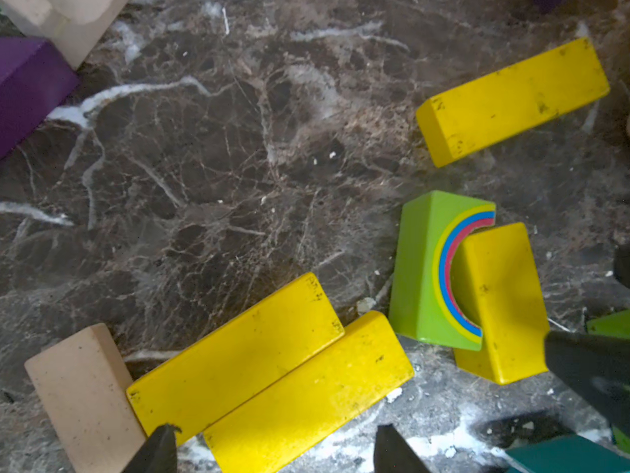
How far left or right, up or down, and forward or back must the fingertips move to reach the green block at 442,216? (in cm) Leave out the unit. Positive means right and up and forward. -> 6.9, 3.9, 6.7
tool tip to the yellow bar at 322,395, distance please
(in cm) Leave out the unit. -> 5.1
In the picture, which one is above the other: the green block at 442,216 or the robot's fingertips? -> the green block at 442,216
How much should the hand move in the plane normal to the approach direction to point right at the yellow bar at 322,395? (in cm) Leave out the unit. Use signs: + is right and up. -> 2.1, -2.6
